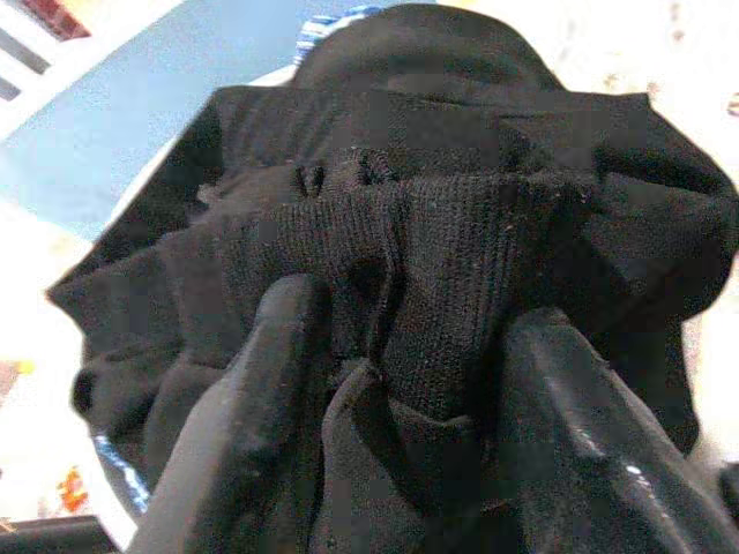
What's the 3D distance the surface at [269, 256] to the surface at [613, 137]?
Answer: roughly 14.0 cm
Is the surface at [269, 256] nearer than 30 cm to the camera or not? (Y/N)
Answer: Y
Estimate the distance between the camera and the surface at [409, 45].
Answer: roughly 21.4 cm
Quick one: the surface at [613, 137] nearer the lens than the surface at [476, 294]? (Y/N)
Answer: N
